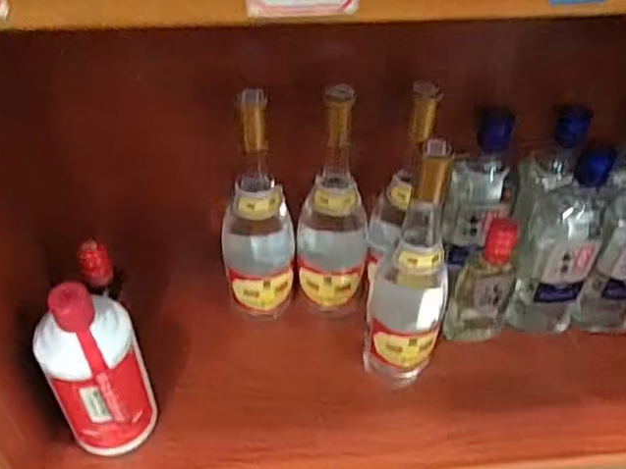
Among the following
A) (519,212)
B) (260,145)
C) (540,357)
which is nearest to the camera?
(260,145)

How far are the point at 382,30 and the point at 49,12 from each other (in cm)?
38.6

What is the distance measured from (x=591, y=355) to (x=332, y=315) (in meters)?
0.284

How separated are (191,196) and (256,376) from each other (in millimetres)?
207

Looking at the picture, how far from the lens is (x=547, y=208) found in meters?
0.615

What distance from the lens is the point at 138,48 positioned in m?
0.597

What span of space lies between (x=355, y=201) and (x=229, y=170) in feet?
0.486

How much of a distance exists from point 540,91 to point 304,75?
24.6 cm

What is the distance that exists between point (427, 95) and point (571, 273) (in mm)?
236

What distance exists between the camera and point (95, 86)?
590 millimetres

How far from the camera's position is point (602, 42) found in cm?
61.5

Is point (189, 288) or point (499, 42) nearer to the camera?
point (499, 42)

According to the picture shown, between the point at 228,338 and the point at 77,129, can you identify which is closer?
the point at 77,129

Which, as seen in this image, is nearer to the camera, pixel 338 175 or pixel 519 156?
pixel 338 175

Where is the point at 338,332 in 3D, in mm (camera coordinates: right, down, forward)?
(29, 111, 741)

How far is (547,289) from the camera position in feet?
2.169

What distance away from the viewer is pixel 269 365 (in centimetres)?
71.8

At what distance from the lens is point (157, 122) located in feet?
2.078

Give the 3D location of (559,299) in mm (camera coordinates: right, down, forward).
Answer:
(252, 67, 663)

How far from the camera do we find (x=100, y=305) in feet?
1.744

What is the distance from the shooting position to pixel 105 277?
59.4 centimetres

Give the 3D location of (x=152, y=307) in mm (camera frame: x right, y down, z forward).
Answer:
(-175, 80, 716)

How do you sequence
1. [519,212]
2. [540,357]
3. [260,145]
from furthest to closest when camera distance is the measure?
1. [540,357]
2. [519,212]
3. [260,145]
